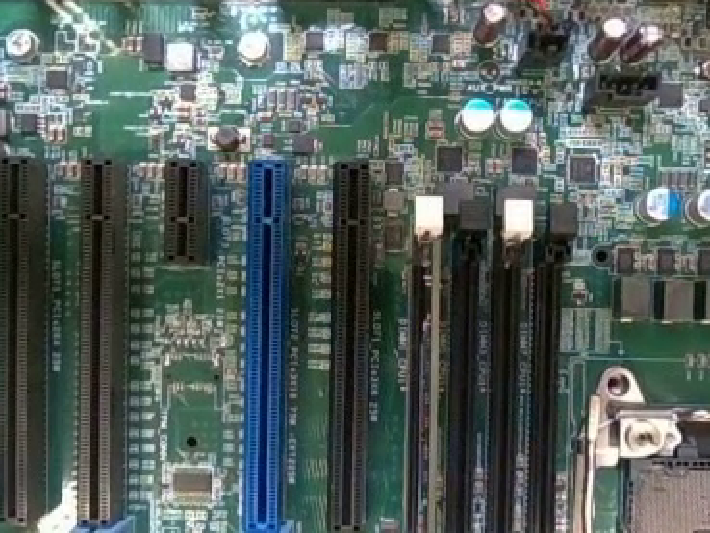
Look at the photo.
Input: Camera-to-green motherboard at [216, 447] range, in meters? It may not be in the frame, in which case answer "N/A".
Output: 0.190
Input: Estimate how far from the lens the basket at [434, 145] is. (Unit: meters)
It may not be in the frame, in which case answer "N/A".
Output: N/A
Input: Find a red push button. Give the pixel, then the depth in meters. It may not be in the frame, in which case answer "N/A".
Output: N/A
Input: Along the viewing direction, how far away is point [345, 499], in meters?
Output: 0.183
